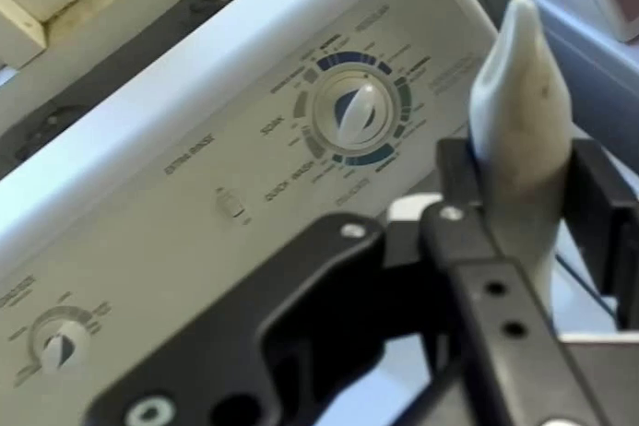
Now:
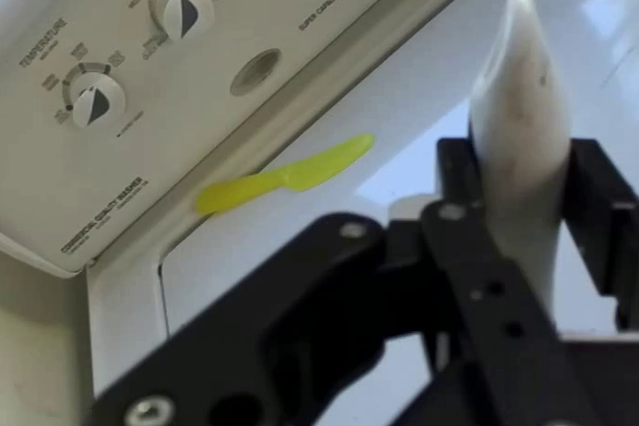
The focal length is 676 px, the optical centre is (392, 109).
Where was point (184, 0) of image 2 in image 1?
[64, 337]
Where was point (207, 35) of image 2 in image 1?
[78, 364]
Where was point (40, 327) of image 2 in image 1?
out of view
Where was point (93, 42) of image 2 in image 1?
out of view
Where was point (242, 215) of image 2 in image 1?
out of view
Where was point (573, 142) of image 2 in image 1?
on the gripper
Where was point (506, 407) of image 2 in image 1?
on the gripper
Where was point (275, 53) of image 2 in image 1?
hidden
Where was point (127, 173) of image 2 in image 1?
out of view
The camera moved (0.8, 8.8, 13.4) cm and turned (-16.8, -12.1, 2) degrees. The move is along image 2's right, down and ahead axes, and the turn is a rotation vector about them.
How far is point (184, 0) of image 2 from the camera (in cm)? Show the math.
Same point in image 1: (64, 337)
Lens distortion: small
Corrected for the turn = (64, 337) rotated by (16.8, 12.1, -2) degrees = (242, 129)
Shift in y = 129 - 0 = 129 px
Pixels from centre = 129 - 109 = 20 px
Depth = (focal length * move down - pixels from centre * move ahead) / shift = (676 * 8.8 - 20 * 13.4) / 129 = (5948.8 - 268) / 129 = 5680.8 / 129 = 44.0 cm
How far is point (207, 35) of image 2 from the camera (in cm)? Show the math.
Same point in image 1: (78, 364)
Lens distortion: small
Corrected for the turn = (78, 364) rotated by (16.8, 12.1, -2) degrees = (257, 152)
Shift in y = 152 - 35 = 117 px
Pixels from centre = 152 - 109 = 43 px
Depth = (focal length * move down - pixels from centre * move ahead) / shift = (676 * 8.8 - 43 * 13.4) / 117 = (5948.8 - 576.2) / 117 = 5372.6 / 117 = 45.9 cm
